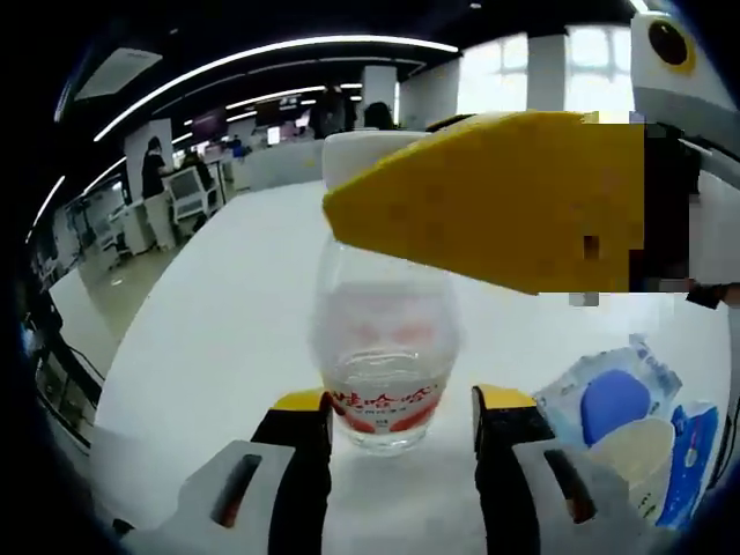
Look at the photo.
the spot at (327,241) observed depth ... 40.4 cm
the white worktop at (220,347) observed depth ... 20.8 cm
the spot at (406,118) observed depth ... 497.4 cm
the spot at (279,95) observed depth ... 330.5 cm
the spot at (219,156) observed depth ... 221.1 cm
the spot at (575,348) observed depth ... 21.1 cm
